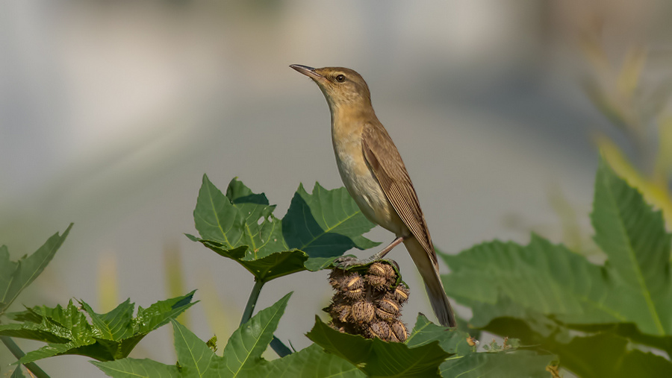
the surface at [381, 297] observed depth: 321 mm.
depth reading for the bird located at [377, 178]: 546 mm.
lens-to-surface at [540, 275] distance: 245 mm.
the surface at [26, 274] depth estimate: 304 mm.
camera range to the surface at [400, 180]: 557 mm.
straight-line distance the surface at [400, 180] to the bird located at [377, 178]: 18 mm.
